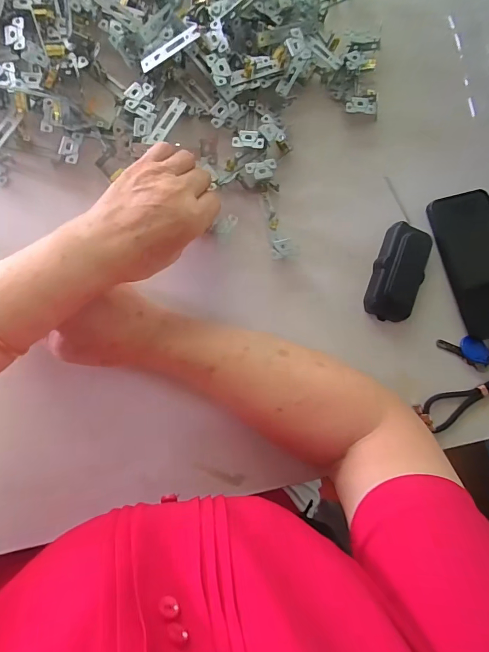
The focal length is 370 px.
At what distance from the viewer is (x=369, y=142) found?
41.9cm

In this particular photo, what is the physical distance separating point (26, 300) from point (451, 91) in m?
0.451

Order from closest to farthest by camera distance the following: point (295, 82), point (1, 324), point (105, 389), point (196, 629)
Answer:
1. point (196, 629)
2. point (1, 324)
3. point (105, 389)
4. point (295, 82)

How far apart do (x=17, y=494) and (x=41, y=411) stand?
7.8 cm

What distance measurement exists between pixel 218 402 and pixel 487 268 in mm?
345

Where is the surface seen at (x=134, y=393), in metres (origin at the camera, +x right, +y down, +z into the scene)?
(-0.102, 0.062, 0.357)

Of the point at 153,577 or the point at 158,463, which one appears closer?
the point at 153,577

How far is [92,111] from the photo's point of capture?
0.373m

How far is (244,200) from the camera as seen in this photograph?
0.396m

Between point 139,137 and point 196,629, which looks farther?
point 139,137

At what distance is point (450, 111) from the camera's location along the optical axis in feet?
1.224

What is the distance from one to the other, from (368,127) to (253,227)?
0.191 metres

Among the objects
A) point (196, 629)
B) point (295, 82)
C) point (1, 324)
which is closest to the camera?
point (196, 629)

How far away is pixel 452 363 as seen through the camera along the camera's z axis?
412mm

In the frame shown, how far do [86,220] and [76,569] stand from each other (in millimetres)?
228

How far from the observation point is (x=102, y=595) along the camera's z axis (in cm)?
21.6

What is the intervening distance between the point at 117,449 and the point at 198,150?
12.04 inches

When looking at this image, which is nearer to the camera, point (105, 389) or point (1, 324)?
point (1, 324)

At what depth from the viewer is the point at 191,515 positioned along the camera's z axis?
26.6cm

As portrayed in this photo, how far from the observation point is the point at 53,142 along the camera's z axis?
0.379 metres

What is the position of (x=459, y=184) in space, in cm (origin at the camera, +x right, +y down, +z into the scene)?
(24.7, -16.3, 40.8)

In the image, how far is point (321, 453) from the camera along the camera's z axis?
326 mm

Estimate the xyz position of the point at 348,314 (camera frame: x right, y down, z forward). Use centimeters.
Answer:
(11.7, -1.4, 41.2)
